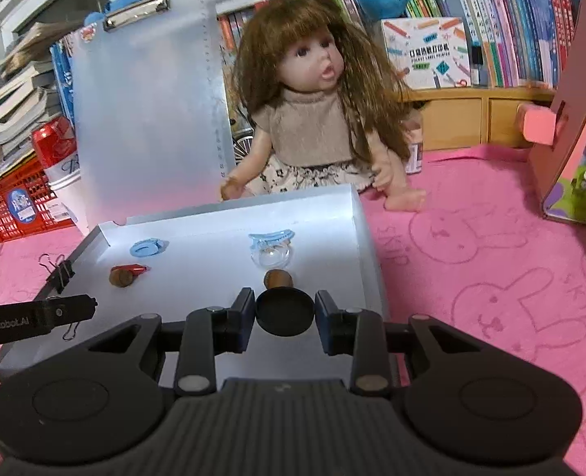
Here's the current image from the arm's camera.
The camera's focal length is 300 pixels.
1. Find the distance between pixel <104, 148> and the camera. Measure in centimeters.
It's 33.5 centimeters away.
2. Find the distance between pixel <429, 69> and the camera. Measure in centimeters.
It's 31.8 centimeters away.
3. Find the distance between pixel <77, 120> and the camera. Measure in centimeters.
It's 32.0 centimeters away.
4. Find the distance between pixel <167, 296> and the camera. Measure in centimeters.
It's 23.9 centimeters away.
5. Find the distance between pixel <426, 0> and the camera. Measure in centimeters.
It's 30.6 centimeters away.
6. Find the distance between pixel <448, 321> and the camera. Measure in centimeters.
It's 17.5 centimeters away.
